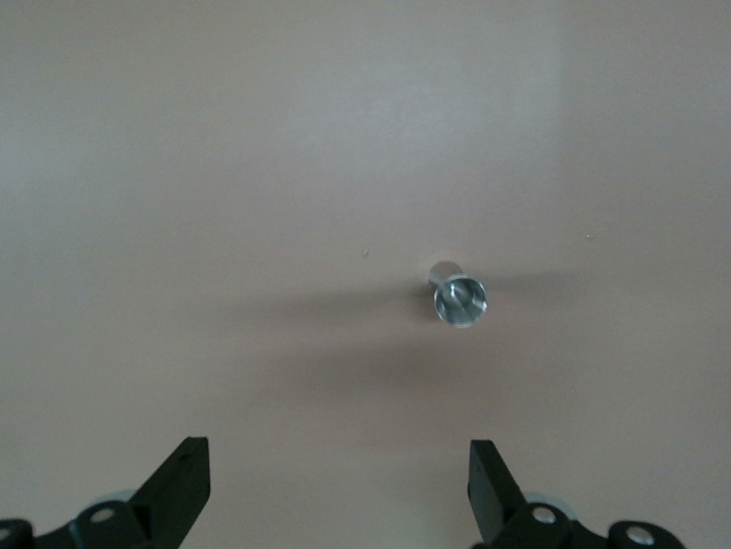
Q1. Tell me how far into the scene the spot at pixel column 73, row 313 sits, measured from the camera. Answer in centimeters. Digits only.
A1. 53.2

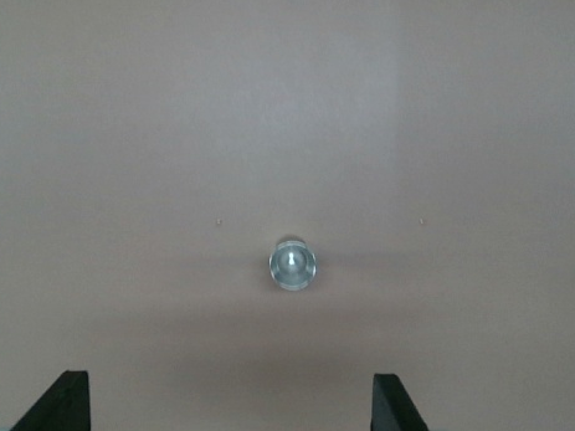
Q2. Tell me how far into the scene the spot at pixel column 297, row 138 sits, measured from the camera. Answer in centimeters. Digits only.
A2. 59.7

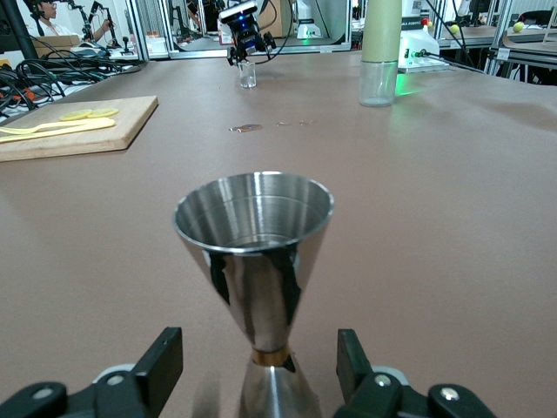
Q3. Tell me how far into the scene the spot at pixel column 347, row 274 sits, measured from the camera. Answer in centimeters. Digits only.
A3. 24.4

